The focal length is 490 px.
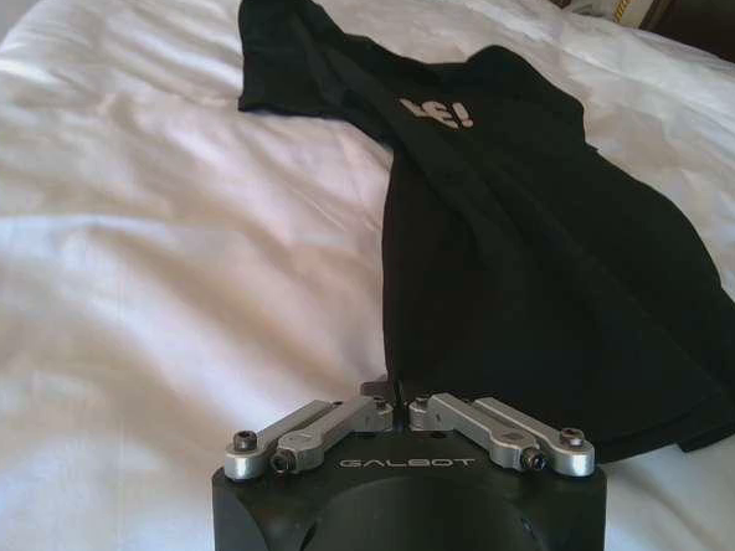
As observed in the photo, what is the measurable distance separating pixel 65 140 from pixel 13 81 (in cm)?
12.0

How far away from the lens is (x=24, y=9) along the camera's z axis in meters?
1.007

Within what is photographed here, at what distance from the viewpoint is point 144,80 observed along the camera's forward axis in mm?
463

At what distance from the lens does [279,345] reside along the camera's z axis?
242mm

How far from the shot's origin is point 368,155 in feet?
1.305

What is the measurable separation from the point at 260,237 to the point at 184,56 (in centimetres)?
34.8

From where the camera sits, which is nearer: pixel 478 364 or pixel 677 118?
pixel 478 364

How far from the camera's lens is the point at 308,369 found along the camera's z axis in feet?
0.773

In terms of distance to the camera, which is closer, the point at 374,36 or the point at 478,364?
the point at 478,364

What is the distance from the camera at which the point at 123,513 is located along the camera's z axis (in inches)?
6.58

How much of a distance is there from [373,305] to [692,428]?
0.179 m

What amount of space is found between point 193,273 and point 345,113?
9.90 inches

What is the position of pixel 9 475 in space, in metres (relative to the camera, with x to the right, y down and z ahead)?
(-0.124, 0.070, 0.168)

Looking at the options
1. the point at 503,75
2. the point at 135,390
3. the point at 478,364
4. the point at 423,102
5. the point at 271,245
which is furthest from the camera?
the point at 503,75

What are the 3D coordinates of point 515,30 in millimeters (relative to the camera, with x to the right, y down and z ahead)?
(428, -708, 1408)

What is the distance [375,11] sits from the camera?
102.8cm

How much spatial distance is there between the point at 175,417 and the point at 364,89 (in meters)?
0.377

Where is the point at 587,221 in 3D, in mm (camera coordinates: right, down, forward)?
(195, -48, 433)

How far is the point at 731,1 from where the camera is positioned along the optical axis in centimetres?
180.1

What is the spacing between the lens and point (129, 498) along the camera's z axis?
0.171m

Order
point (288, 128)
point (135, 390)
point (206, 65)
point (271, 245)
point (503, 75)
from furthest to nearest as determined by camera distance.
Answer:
1. point (503, 75)
2. point (206, 65)
3. point (288, 128)
4. point (271, 245)
5. point (135, 390)

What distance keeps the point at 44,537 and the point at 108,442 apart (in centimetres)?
3.6
